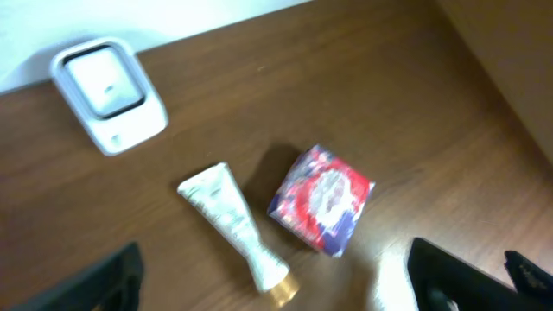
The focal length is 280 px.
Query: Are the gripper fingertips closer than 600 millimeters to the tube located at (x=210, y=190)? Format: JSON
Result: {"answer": true}
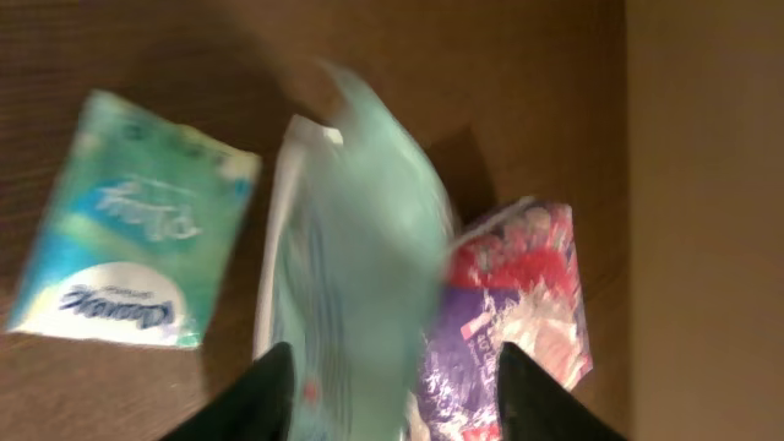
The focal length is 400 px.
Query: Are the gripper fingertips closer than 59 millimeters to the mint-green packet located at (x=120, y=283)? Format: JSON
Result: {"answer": false}
